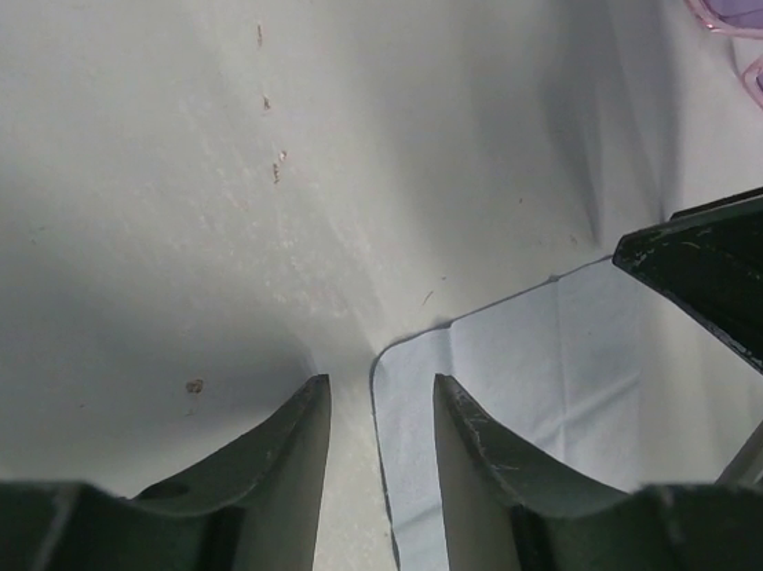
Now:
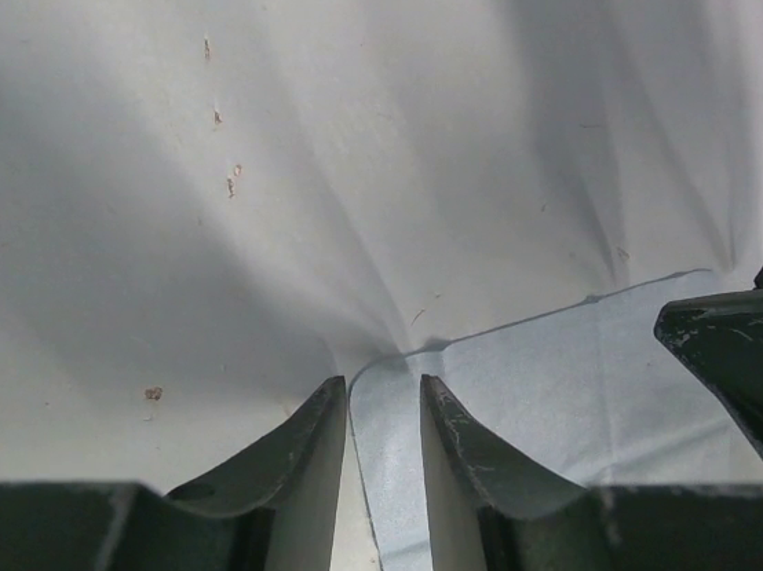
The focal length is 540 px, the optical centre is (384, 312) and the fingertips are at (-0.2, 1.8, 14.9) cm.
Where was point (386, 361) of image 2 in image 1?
[402, 341]
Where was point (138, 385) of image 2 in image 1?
[180, 379]
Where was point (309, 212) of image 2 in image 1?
[343, 199]
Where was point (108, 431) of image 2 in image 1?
[147, 430]
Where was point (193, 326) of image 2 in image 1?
[236, 315]
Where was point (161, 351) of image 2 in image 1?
[204, 341]
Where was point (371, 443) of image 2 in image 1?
[388, 420]
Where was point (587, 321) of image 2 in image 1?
[550, 298]
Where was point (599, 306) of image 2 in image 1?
[559, 284]
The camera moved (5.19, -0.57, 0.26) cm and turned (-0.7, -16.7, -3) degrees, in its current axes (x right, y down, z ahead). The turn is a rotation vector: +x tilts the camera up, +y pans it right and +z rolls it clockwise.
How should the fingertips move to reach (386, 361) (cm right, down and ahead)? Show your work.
Match in image 1: (402, 341)
Lens distortion: small
Corrected for the turn = (402, 341) rotated by (0.7, 16.7, 3) degrees = (564, 341)
Disparity in x = 564 - 386 = 178 px
Pixels from centre = 564 - 384 = 180 px
Depth = (focal length * move right - pixels from centre * move ahead) / disparity = (540 * 5.19 - 180 * 0.26) / 178 = (2802.6 - 46.8) / 178 = 2755.8 / 178 = 15.5 cm
Right of the camera = (x - centre x) * depth / focal length = (386 - 384) * 15.5 / 540 = 0.1 cm
Down from the camera = (y - centre y) * depth / focal length = (361 - 312) * 15.5 / 540 = 1.4 cm
Offset = (right, down, depth) - fingertips = (0.1, 1.4, 15.5) - (-0.2, 1.8, 14.9) = (0.3, -0.4, 0.6) cm
If I closed now, would that point be between the fingertips? maybe
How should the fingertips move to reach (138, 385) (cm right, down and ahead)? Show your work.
Match in image 1: (180, 379)
Lens distortion: small
Corrected for the turn = (180, 379) rotated by (0.7, 16.7, 3) degrees = (344, 362)
Disparity in x = 344 - 138 = 206 px
Pixels from centre = 344 - 384 = -40 px
Depth = (focal length * move right - pixels from centre * move ahead) / disparity = (540 * 5.19 - (-40) * 0.26) / 206 = (2802.6 - (-10.4)) / 206 = 2813 / 206 = 13.7 cm
Right of the camera = (x - centre x) * depth / focal length = (138 - 384) * 13.7 / 540 = -6.2 cm
Down from the camera = (y - centre y) * depth / focal length = (385 - 312) * 13.7 / 540 = 1.9 cm
Offset = (right, down, depth) - fingertips = (-6.2, 1.9, 13.7) - (-0.2, 1.8, 14.9) = (-6.0, 0.1, -1.2) cm
If I closed now, would that point be between the fingertips? no
